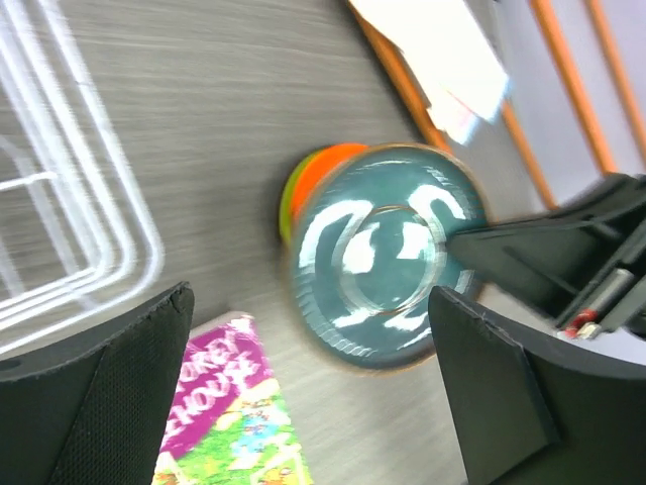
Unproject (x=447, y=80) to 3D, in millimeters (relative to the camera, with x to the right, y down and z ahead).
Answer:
(140, -186, 447)

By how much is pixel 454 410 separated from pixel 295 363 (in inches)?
9.34

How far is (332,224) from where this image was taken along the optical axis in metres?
0.23

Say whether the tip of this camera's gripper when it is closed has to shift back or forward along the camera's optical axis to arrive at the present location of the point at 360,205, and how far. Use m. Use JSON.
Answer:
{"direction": "forward", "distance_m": 0.084}

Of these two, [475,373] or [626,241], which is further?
[626,241]

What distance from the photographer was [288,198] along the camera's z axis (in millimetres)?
331

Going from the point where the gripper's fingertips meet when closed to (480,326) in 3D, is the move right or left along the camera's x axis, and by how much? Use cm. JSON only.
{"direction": "right", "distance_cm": 4.4}

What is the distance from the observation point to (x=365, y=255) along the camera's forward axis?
9.52 inches

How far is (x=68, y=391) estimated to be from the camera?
0.07 meters

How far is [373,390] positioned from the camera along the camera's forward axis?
0.39m

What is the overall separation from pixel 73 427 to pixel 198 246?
0.785 feet

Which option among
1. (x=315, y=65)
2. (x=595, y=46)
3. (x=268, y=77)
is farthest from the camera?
(x=595, y=46)

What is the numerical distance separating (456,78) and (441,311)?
0.40 metres

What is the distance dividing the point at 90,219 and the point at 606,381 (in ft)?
0.95

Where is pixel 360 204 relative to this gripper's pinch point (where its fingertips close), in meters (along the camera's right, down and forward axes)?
(0.025, -0.042, 0.084)

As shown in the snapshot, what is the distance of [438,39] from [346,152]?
0.666 ft

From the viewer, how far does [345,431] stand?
14.52 inches

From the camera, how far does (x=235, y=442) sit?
0.28 meters

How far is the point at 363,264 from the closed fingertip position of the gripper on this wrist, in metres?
0.10

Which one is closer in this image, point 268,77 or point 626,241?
point 626,241

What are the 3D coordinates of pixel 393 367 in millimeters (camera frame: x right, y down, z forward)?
(43, 76, 246)

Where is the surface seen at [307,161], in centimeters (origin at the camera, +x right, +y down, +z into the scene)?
(-1.5, -7.3, 34.7)

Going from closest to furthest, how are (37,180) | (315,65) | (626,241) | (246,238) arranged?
(626,241) < (37,180) < (246,238) < (315,65)

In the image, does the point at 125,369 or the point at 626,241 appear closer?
the point at 125,369

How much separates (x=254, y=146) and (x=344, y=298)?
0.17m

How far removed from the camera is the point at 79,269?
257 millimetres

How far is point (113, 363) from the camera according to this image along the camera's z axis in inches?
3.49
